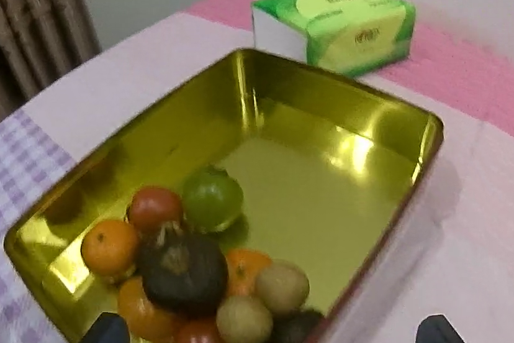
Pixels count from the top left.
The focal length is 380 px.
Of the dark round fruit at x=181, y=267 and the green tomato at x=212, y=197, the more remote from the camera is the green tomato.
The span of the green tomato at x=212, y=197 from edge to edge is 1.4 inches.
